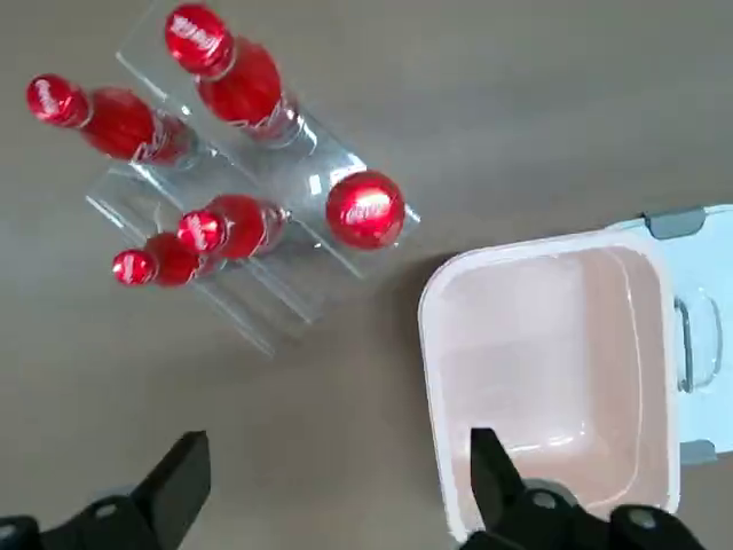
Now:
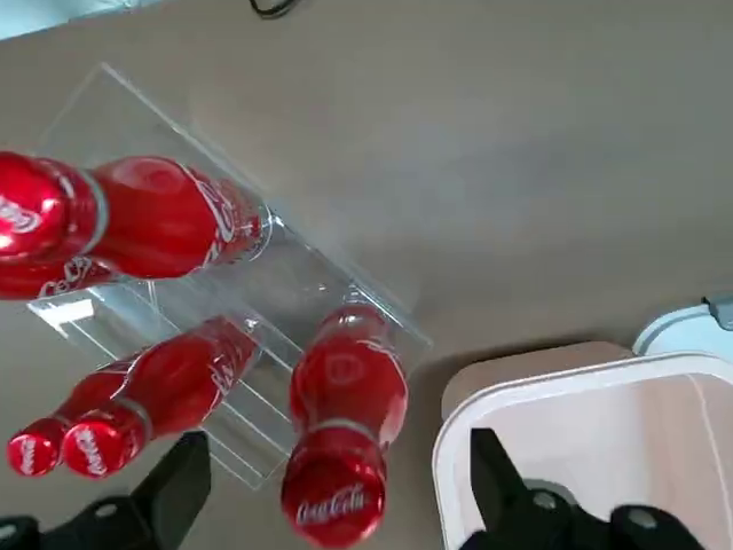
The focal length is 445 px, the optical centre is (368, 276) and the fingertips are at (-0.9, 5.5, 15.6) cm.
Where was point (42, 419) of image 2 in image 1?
[136, 250]
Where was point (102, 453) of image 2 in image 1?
[205, 234]
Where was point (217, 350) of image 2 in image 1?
[263, 208]
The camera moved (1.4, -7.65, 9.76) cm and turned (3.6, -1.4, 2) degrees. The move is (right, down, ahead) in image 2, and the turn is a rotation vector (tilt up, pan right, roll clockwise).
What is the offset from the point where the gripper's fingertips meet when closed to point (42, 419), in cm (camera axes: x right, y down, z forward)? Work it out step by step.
Same point in image 1: (136, 250)
Lens distortion: small
Corrected for the turn = (136, 250) rotated by (-3.6, 1.4, -2) degrees = (150, 286)
Parallax in y = 286 - 419 = -133 px
Pixels from centre = 286 - 276 = 10 px
Depth = (focal length * move down - pixels from centre * move ahead) / parallax = (445 * (-7.65) - 10 * 9.76) / (-133) = (-3404.25 - 97.6) / (-133) = -3501.85 / (-133) = 26.3 cm
Right of the camera ≈ -19.4 cm
Down from the camera ≈ 8.6 cm
From the fingertips = (right, down, depth) - fingertips = (-19.4, 8.6, 26.3) - (-0.9, 5.5, 15.6) = (-18.5, 3.1, 10.7) cm
Between the fingers? no
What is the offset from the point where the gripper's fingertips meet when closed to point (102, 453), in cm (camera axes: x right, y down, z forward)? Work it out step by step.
Same point in image 1: (205, 234)
Lens distortion: small
Corrected for the turn = (205, 234) rotated by (-3.6, 1.4, -2) degrees = (217, 268)
Parallax in y = 268 - 453 = -185 px
Pixels from centre = 268 - 276 = -8 px
Depth = (focal length * move down - pixels from centre * move ahead) / parallax = (445 * (-7.65) - (-8) * 9.76) / (-185) = (-3404.25 - (-78.08)) / (-185) = -3326.17 / (-185) = 18.0 cm
Right of the camera = (x - centre x) * depth / focal length = (102 - 368) * 18.0 / 445 = -10.8 cm
Down from the camera = (y - centre y) * depth / focal length = (453 - 276) * 18.0 / 445 = 7.2 cm
From the fingertips = (right, down, depth) - fingertips = (-10.8, 7.2, 18.0) - (-0.9, 5.5, 15.6) = (-9.9, 1.7, 2.4) cm
Between the fingers? no
